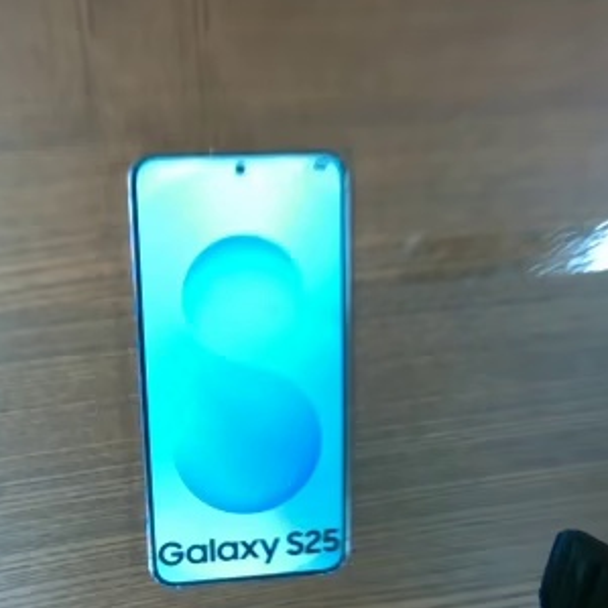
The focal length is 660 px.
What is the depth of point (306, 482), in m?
0.23
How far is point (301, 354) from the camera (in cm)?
21.8
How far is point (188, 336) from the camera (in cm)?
21.2
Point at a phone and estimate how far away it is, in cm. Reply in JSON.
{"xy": [240, 271], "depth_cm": 21.0}
